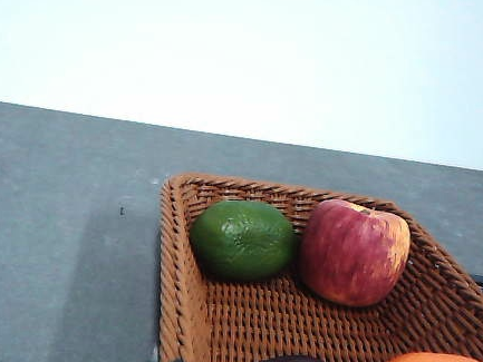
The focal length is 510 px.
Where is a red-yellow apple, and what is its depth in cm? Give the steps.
Position in the image: (353, 246)
Opposite edges: (339, 303), (365, 207)
Size in the image = √((365 − 339)² + (303 − 207)²) = 99 px
Physical size ≈ 6.7 cm
Distance = focal length × physical size ÷ size in the image = 510 × 6.7 ÷ 99 = 34.5 cm
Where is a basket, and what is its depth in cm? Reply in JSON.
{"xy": [219, 326], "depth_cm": 32.6}
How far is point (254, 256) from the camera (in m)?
0.353
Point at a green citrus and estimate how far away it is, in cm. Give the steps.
Position in the image: (244, 241)
Opposite edges: (243, 201), (243, 280)
Size in the image = 280 − 201 = 79 px
Physical size ≈ 5.7 cm
Distance = focal length × physical size ÷ size in the image = 510 × 5.7 ÷ 79 = 36.8 cm
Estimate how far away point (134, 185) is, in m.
0.531
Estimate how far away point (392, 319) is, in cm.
35.4
